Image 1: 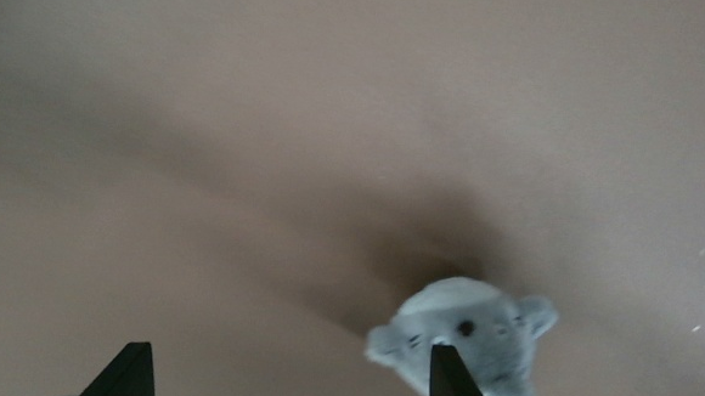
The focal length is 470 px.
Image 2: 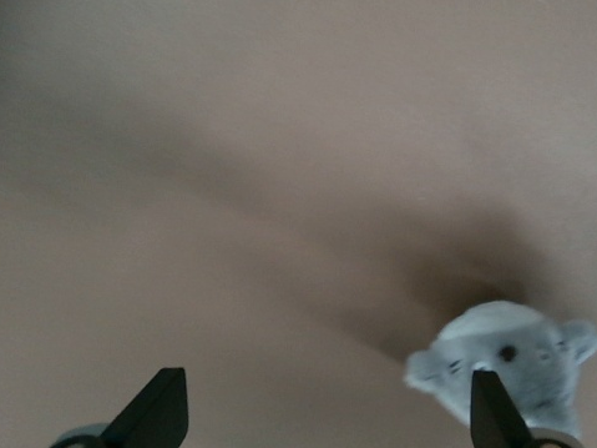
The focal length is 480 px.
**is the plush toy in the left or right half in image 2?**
Right.

